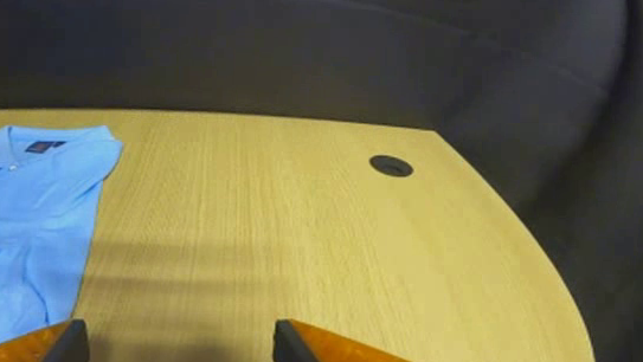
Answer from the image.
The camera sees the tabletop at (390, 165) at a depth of 52.8 centimeters.
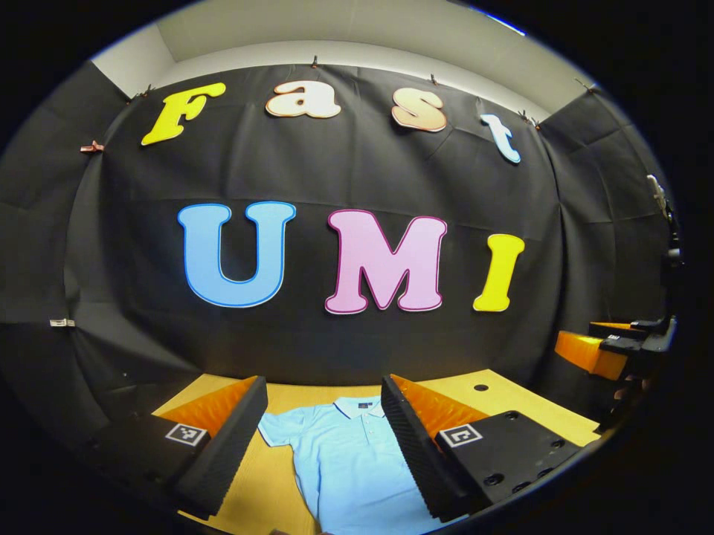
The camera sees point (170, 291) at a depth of 52.7 centimeters.
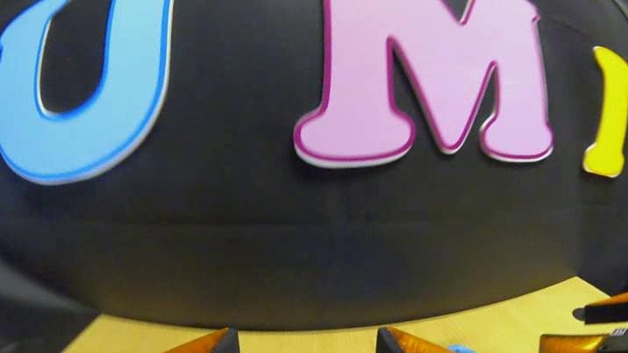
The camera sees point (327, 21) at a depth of 22.0 centimeters.
